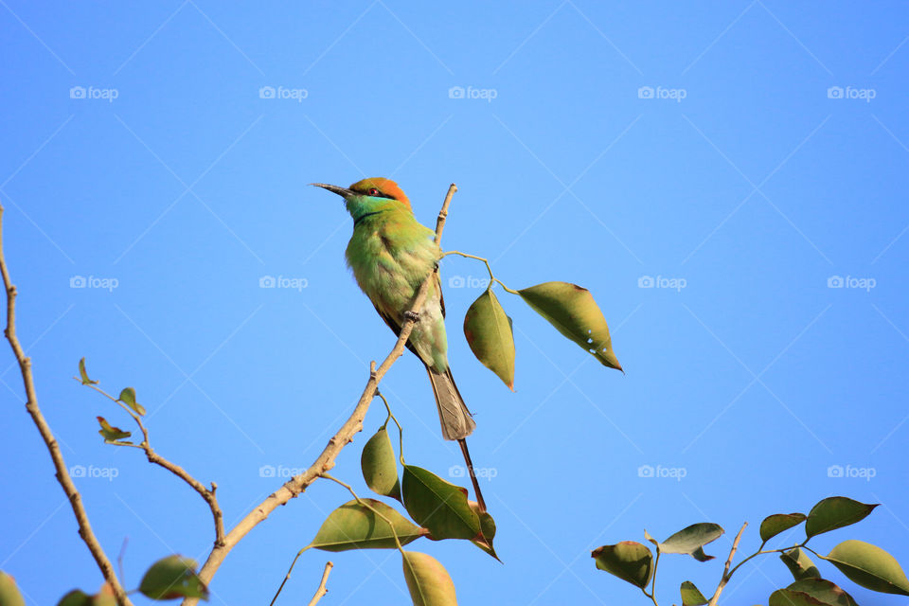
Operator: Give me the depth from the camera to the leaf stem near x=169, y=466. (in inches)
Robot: 19.6 in
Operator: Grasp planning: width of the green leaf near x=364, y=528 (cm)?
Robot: 2.8 cm
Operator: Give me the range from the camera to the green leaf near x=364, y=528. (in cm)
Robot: 57.8 cm
